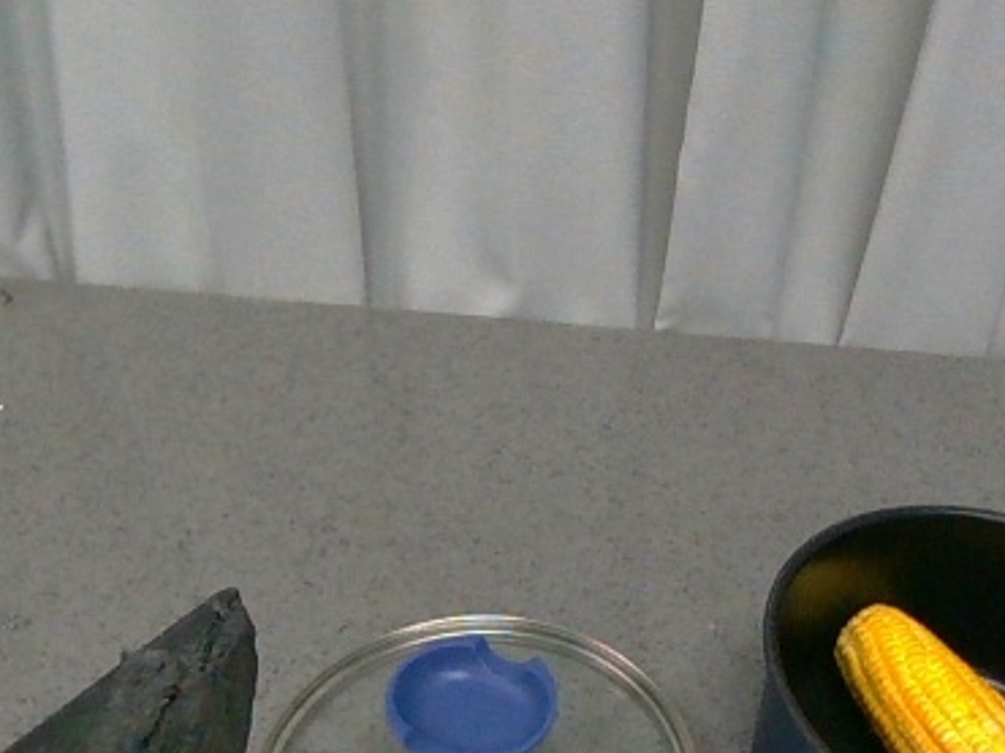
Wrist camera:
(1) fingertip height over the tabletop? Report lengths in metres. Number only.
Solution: 0.278
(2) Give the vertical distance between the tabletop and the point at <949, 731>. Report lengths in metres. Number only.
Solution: 0.059
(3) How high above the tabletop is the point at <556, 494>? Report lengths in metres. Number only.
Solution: 0.000
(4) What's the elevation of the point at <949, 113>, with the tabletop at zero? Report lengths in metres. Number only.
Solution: 0.168
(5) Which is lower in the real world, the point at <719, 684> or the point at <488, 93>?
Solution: point at <719, 684>
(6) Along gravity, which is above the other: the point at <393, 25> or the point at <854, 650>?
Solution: point at <393, 25>
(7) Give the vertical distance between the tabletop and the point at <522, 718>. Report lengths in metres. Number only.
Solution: 0.048
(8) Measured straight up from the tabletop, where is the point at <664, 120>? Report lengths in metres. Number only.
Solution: 0.141
